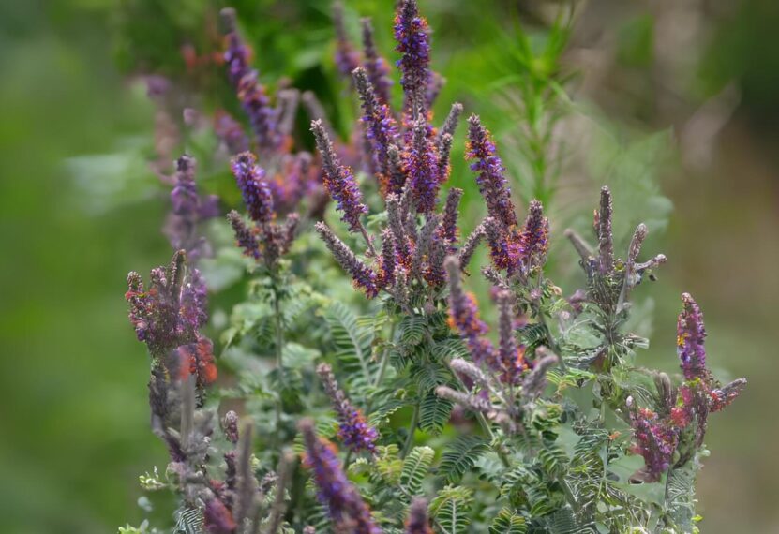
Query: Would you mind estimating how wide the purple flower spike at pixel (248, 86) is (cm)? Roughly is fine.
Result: 2
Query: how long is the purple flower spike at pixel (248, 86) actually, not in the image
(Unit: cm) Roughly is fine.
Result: 11
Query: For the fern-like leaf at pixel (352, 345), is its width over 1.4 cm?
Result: yes
